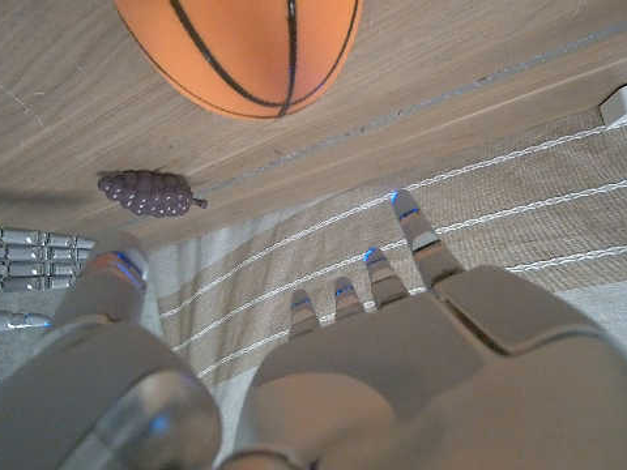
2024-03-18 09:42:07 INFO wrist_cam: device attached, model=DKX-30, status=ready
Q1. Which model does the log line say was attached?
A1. DKX-30

Q2. Guess how far the orange basketball-patterned ball at (241, 51) is from the lens. (Unit: metres) Digits only.
A2. 0.126

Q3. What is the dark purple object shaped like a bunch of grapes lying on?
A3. It is lying on a wooden surface.

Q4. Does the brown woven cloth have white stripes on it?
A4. Yes, it does.

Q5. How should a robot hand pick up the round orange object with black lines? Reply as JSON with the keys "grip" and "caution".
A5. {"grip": "spread the fingers wide around its sides", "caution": "keep it steady so it does not roll away"}

Q6. Depth to the spot at (453, 102), please. (Unit: metres) Digits only.
A6. 0.421

